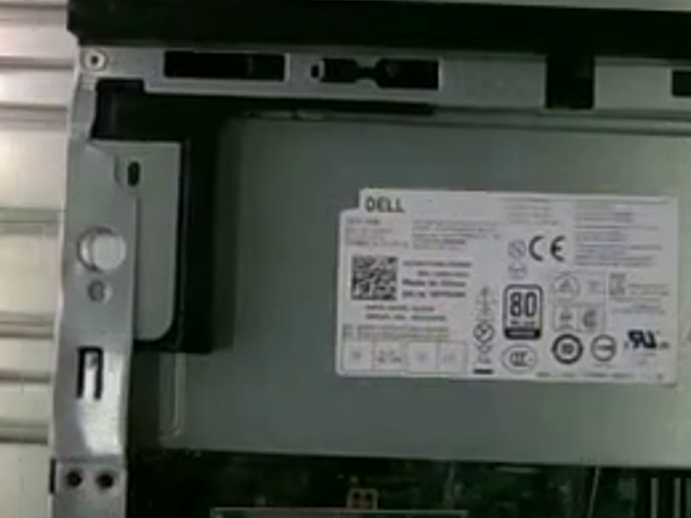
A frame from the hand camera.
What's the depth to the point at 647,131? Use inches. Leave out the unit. 9.6
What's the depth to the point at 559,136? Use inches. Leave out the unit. 9.6
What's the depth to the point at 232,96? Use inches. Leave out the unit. 9.1
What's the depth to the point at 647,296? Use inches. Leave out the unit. 9.7
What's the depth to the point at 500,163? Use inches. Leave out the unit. 9.6
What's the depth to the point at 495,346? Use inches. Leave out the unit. 9.6
